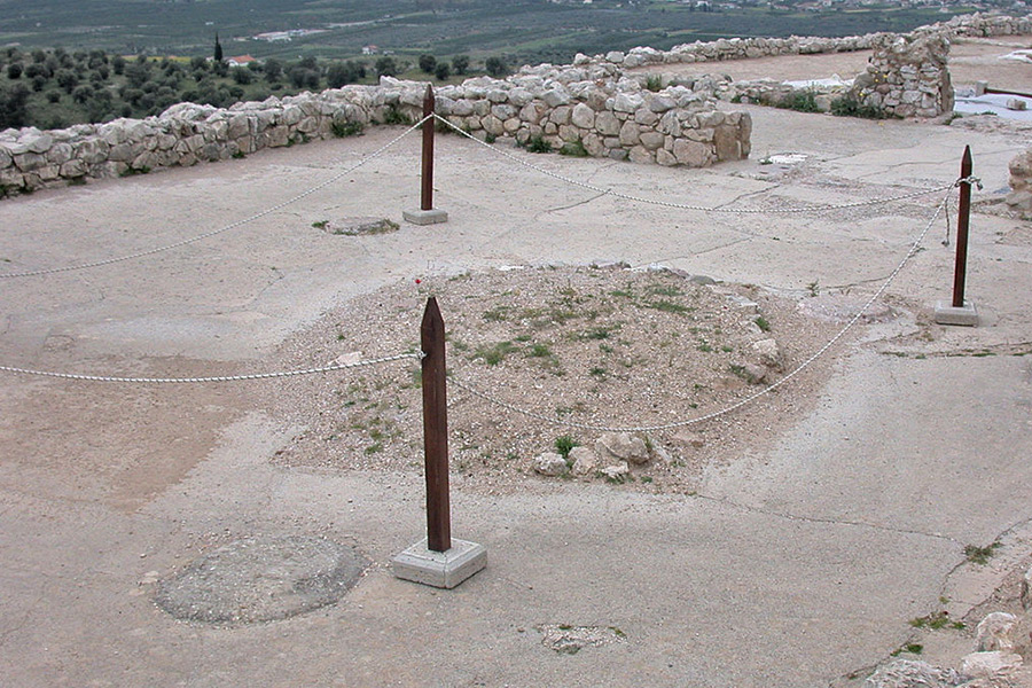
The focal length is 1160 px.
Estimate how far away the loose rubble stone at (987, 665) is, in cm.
381.8
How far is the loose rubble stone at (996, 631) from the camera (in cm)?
426.6
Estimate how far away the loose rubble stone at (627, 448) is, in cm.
651.6
